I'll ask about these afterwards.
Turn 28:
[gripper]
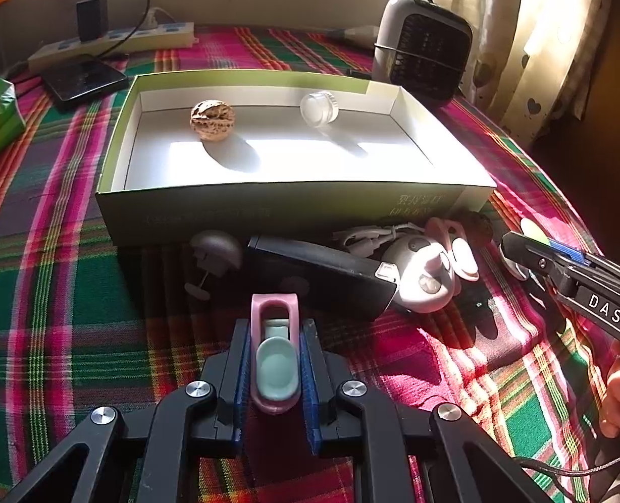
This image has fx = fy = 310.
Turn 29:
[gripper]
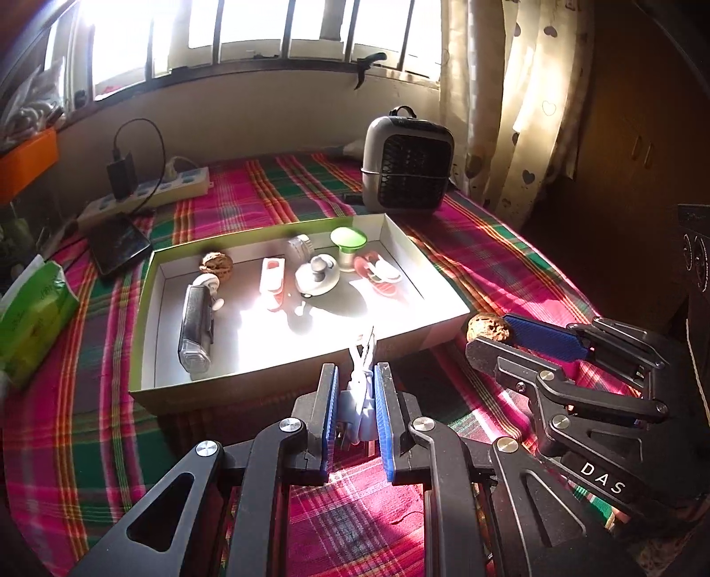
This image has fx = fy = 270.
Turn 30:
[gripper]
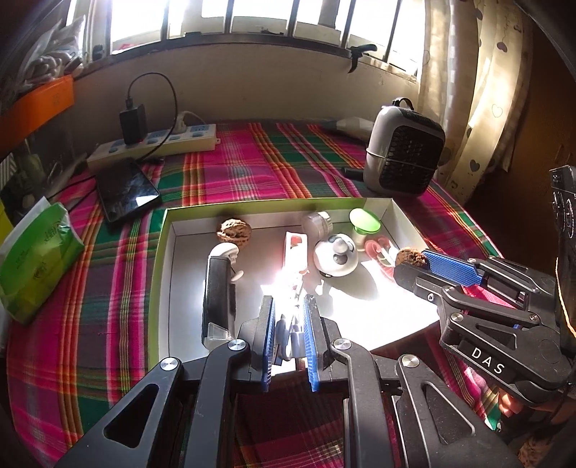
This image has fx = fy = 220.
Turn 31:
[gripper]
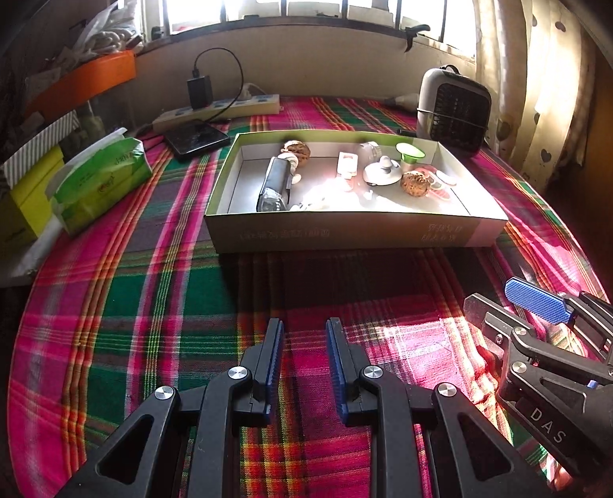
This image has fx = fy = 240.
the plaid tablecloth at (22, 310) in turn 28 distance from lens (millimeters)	100
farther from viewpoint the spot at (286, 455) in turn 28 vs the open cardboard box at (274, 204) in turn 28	open cardboard box at (274, 204) in turn 28
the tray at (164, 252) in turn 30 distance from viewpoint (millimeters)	162
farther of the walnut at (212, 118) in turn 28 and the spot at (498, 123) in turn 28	spot at (498, 123) in turn 28
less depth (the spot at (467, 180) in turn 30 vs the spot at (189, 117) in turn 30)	spot at (189, 117) in turn 30
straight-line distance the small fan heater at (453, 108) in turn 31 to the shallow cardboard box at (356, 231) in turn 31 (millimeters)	279
